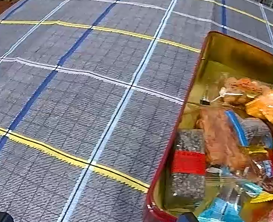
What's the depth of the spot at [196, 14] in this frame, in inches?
15.8 in
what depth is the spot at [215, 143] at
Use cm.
19.6 cm
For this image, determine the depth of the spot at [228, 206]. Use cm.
16.2 cm
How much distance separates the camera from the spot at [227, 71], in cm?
29.5 cm
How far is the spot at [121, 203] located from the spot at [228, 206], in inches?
3.5 in
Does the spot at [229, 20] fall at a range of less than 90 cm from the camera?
Yes
